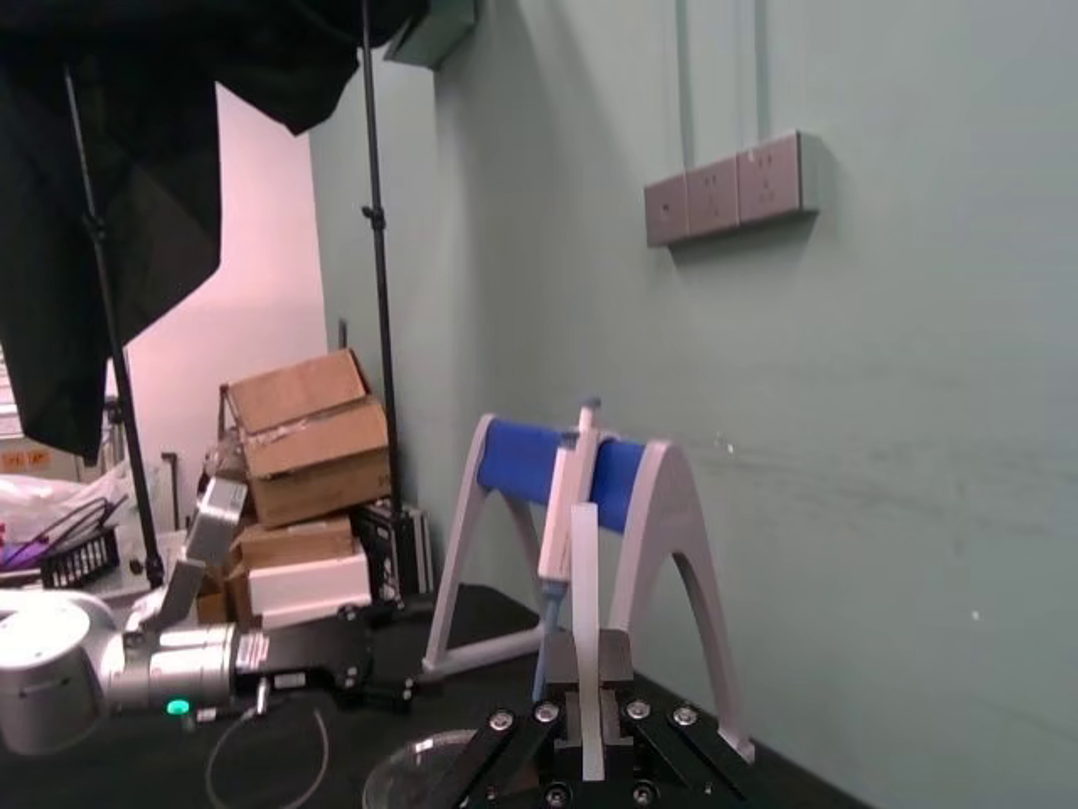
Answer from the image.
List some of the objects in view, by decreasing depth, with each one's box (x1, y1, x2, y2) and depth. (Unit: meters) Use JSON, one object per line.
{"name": "cardboard box", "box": [195, 568, 229, 625], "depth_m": 1.997}
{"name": "cardboard box", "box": [222, 349, 391, 528], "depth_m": 1.830}
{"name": "cardboard box", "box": [226, 563, 259, 630], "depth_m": 1.773}
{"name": "white box", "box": [249, 551, 371, 617], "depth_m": 1.771}
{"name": "cardboard box", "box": [231, 517, 357, 570], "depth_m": 1.759}
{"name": "white box", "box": [261, 593, 371, 629], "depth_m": 1.720}
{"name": "clear plastic bag", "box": [0, 462, 160, 544], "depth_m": 1.257}
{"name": "black cloth", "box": [0, 0, 362, 458], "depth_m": 1.199}
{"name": "black plastic basket", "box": [39, 528, 120, 590], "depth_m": 1.190}
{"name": "pink wall socket", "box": [645, 175, 689, 246], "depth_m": 0.908}
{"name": "pink wall socket", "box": [687, 157, 739, 236], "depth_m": 0.837}
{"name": "black cloth", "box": [0, 585, 867, 809], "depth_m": 0.566}
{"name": "white pipette", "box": [532, 399, 606, 701], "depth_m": 0.515}
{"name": "clear glass dish", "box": [362, 730, 475, 809], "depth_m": 0.370}

